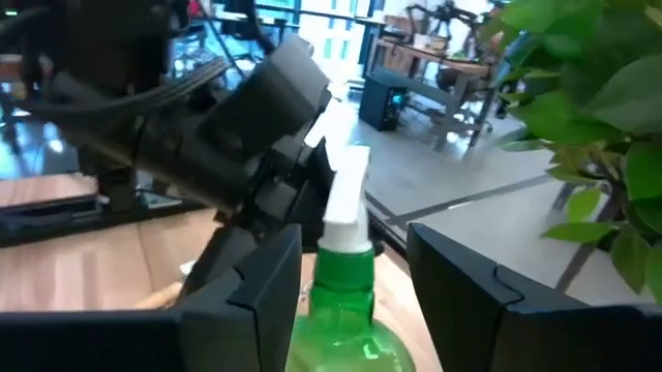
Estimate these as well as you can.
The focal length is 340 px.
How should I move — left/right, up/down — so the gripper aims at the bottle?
Left 0.00 m / down 0.07 m.
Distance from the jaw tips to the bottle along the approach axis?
0.02 m.
